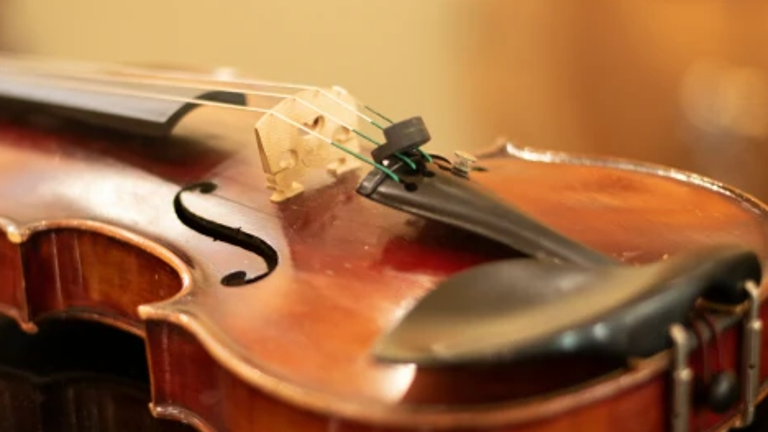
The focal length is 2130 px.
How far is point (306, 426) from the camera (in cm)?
58.4
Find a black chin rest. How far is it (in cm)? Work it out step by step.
Pixel: (563, 309)
Endpoints: (373, 349), (757, 276)
Size in the image = sqrt((757 - 373)**2 + (349 - 276)**2) = 391 px
True size ~ 10.6 cm
Distance from the camera = focal length * true size / size in the image = 2130 * 10.6 / 391 = 57.7 cm
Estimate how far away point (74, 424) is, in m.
0.682
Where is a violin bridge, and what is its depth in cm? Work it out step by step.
Pixel: (307, 140)
Endpoints: (265, 181), (352, 97)
Size in the image = sqrt((352 - 265)**2 + (181 - 97)**2) = 121 px
True size ~ 4.0 cm
Distance from the camera = focal length * true size / size in the image = 2130 * 4.0 / 121 = 70.4 cm
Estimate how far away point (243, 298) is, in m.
0.636
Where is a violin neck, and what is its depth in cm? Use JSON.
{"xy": [9, 86], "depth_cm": 83.3}
